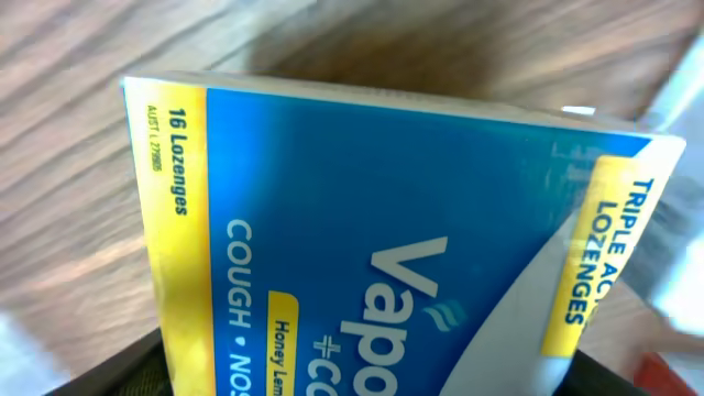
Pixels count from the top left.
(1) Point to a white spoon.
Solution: I don't see the white spoon anywhere in the frame.
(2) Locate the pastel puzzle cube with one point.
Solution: I can't find the pastel puzzle cube in this picture.
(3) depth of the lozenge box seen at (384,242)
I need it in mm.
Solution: 55 millimeters.
